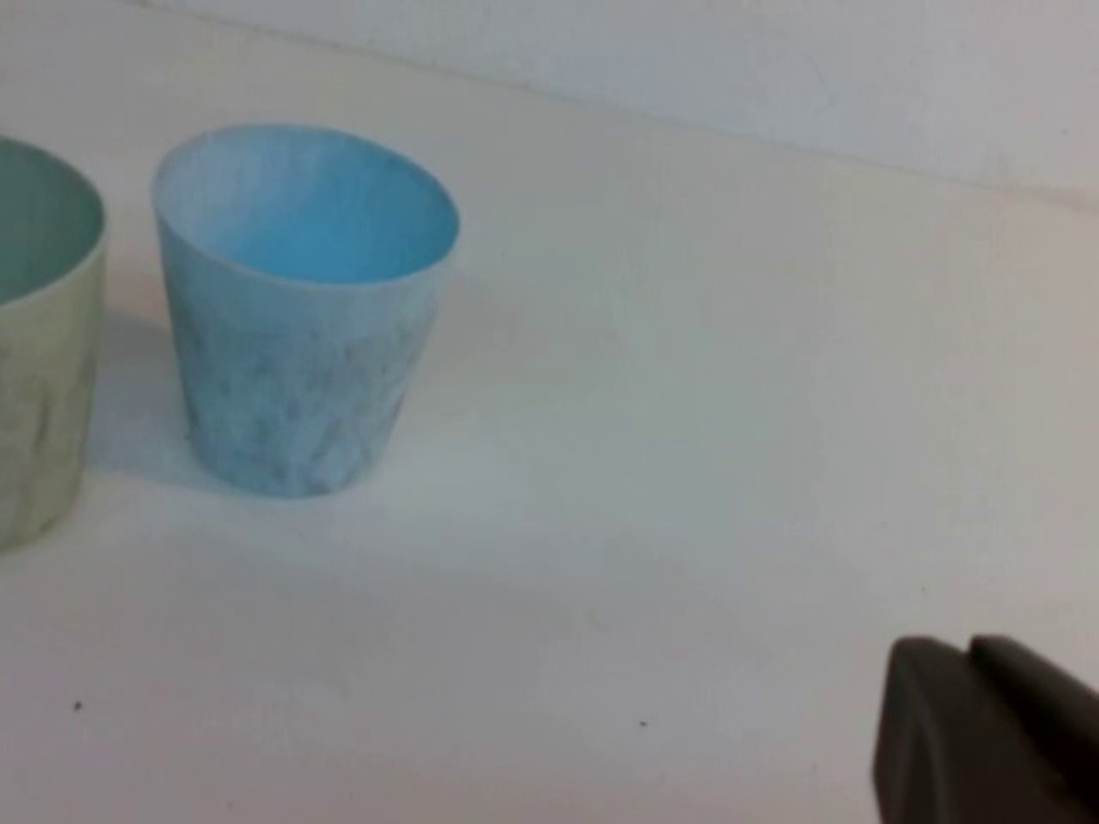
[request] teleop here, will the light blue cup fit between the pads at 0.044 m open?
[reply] no
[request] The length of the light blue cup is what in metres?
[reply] roughly 0.099 m
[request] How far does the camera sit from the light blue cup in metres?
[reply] roughly 0.238 m
